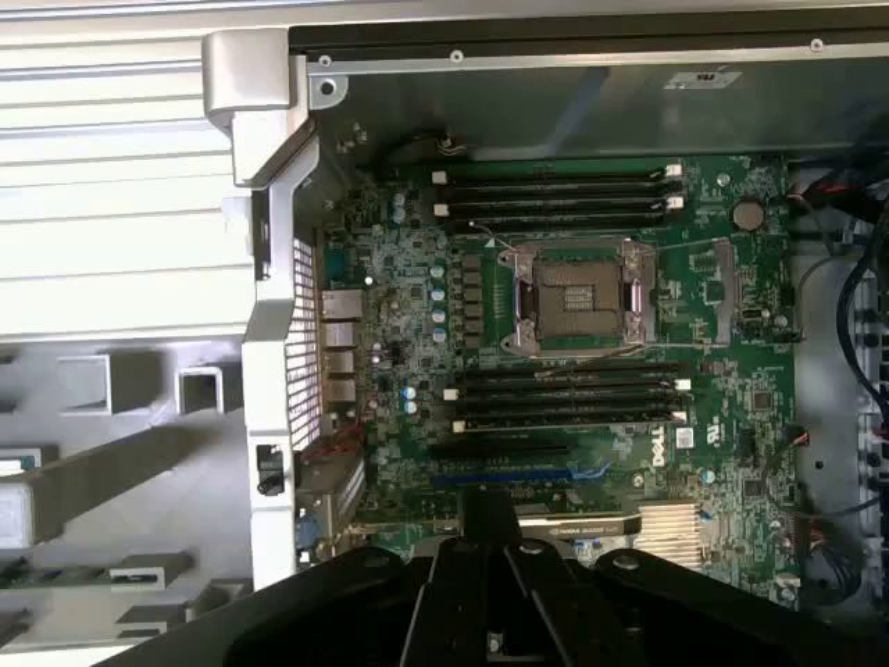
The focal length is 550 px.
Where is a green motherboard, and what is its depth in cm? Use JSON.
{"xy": [696, 346], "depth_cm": 36.2}
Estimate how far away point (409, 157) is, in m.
0.343
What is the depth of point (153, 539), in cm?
37.1
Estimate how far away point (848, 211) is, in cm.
36.5
